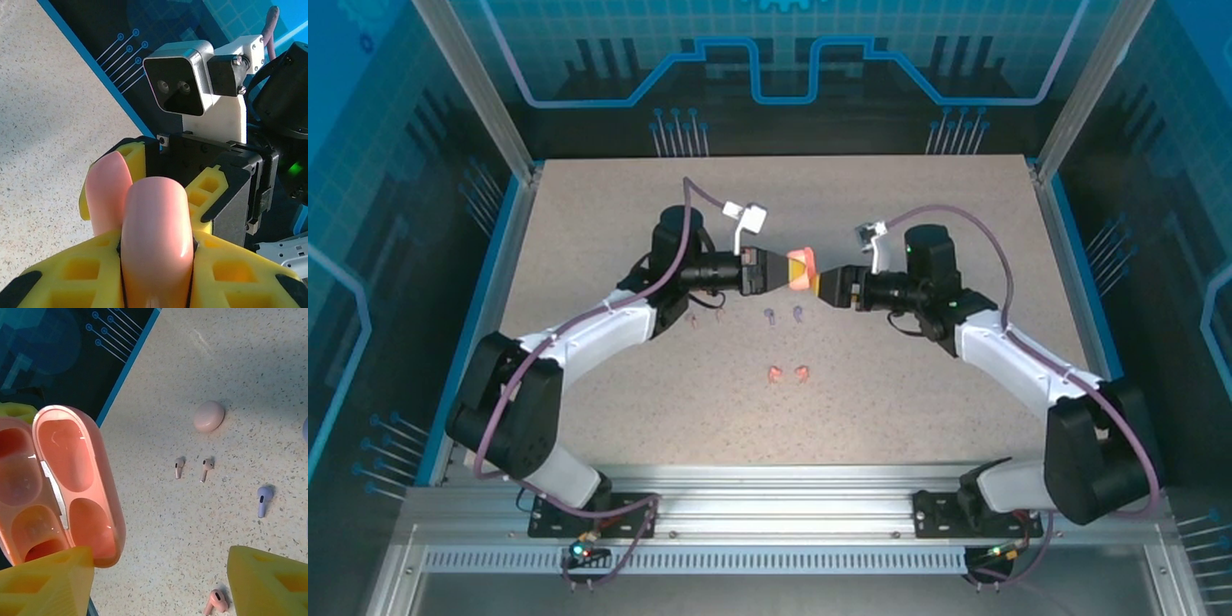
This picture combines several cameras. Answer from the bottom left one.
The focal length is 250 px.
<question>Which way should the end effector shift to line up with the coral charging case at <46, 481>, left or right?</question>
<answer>Left</answer>
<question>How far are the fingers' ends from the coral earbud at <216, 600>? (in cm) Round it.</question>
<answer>20 cm</answer>
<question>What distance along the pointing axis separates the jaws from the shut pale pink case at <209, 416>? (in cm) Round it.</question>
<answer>28 cm</answer>
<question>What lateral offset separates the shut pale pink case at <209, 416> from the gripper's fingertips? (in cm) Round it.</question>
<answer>Right 7 cm</answer>
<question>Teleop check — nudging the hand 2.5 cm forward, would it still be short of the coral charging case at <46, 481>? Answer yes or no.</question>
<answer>No</answer>
